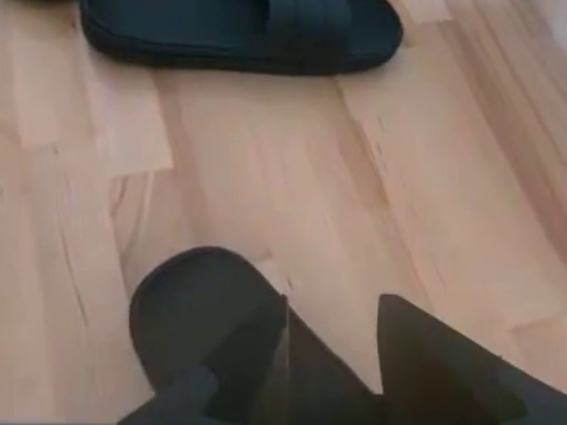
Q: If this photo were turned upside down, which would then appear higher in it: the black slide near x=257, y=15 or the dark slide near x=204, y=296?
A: The dark slide.
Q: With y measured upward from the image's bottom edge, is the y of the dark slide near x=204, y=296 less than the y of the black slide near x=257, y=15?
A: Yes.
